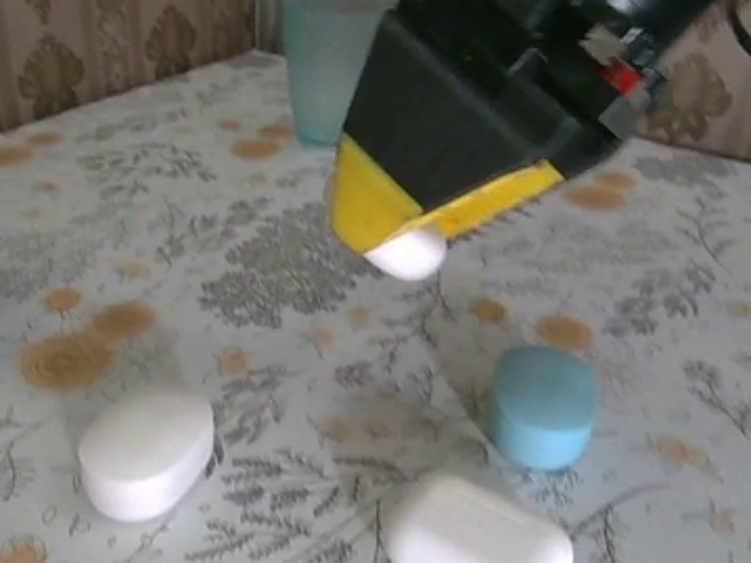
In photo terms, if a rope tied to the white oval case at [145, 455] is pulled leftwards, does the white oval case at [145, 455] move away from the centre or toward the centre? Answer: away from the centre
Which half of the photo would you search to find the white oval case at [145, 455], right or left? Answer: left
